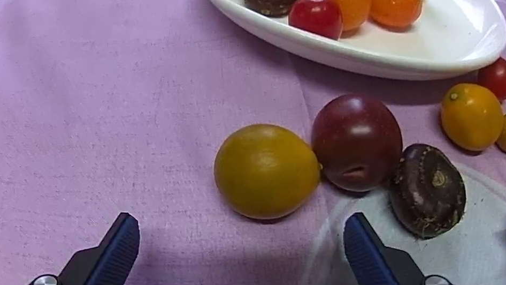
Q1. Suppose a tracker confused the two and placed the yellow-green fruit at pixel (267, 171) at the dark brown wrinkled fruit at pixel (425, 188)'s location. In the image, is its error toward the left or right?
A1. right

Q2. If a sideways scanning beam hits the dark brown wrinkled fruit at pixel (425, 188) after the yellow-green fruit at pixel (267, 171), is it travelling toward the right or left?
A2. right

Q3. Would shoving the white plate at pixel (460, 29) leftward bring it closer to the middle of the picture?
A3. yes

